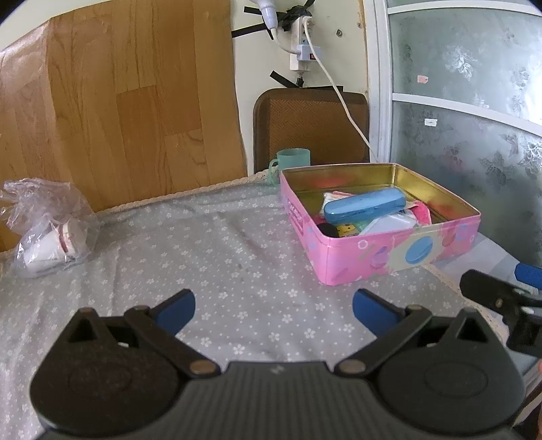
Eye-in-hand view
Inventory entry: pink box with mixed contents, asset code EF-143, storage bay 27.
What's the camera's distance to the pink tin box @ [359, 257]? Answer in a sentence. It's about 29.8 cm away.
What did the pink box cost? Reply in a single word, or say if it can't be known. Unknown
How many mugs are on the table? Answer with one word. One
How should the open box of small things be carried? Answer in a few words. Level, supported from both sides
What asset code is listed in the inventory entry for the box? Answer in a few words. Asset code EF-143
